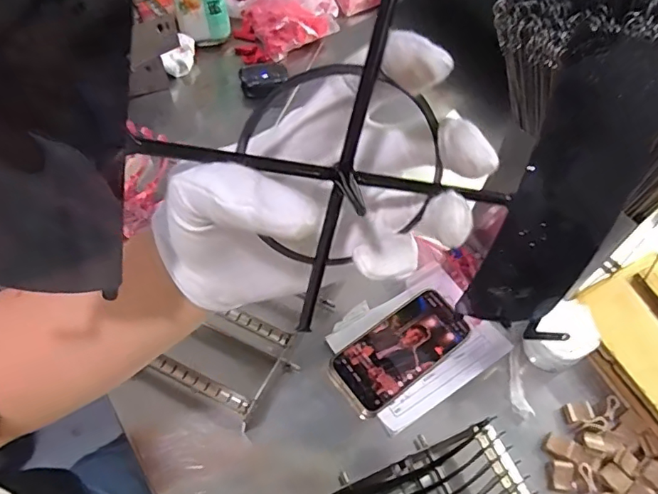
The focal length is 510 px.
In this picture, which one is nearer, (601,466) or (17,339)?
(17,339)

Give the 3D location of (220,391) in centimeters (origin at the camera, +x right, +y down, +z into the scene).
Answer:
(-10.1, 13.5, 47.8)

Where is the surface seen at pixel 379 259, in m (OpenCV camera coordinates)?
(0.021, 0.005, 0.208)

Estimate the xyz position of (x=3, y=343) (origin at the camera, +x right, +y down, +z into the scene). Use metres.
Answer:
(-0.189, 0.056, 0.300)

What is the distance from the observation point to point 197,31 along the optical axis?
2.625 ft

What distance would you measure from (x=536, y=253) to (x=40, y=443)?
28.45 inches

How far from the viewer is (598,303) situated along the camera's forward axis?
0.579 metres

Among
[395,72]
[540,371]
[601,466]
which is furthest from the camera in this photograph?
[540,371]

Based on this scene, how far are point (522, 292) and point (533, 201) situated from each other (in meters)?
0.061

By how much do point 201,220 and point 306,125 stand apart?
58 mm

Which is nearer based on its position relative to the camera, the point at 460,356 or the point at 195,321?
the point at 195,321

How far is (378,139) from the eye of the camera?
224mm

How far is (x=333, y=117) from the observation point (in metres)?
0.210

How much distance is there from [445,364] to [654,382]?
219 mm

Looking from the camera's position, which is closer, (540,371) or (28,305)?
(28,305)

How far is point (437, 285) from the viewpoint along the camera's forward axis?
2.025 ft

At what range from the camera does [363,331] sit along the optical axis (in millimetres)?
570

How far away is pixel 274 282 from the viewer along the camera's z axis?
0.250 metres

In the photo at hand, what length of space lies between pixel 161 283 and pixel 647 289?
22.30 inches

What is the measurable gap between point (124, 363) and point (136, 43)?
534 mm

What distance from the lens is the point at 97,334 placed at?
11.69 inches

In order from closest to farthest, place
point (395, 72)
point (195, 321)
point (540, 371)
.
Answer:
point (395, 72), point (195, 321), point (540, 371)

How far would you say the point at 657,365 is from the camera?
0.544 metres
